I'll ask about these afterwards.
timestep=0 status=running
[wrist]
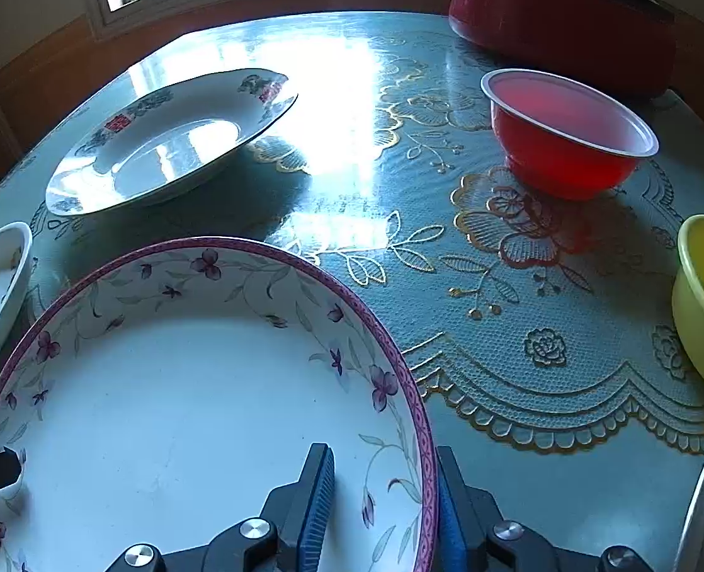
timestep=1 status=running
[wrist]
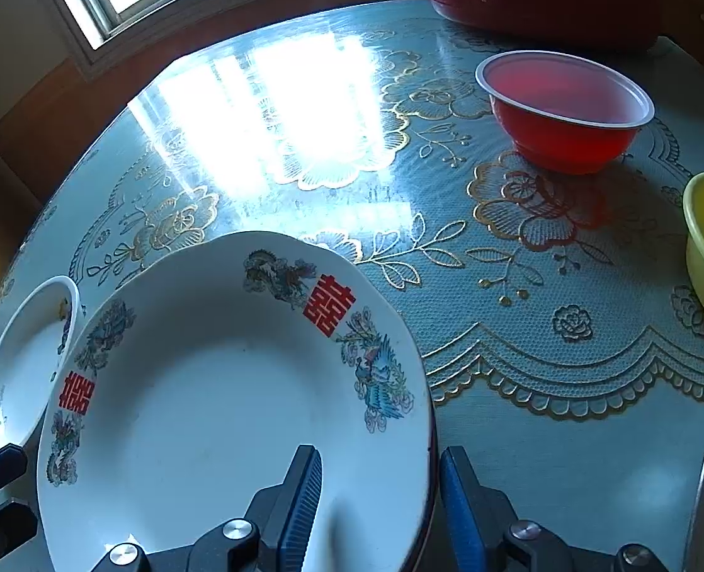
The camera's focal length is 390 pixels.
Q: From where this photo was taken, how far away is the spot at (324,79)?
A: 0.386 meters
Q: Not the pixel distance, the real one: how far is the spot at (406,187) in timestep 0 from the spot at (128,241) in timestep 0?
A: 0.177 meters
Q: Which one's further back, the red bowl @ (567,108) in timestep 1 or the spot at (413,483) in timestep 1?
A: The red bowl @ (567,108) in timestep 1
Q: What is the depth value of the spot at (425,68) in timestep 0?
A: 0.373 meters
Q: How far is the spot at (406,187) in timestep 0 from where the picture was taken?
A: 0.229 meters
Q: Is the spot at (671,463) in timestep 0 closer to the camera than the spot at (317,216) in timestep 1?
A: Yes
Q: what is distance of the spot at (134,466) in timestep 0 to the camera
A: 0.123 meters
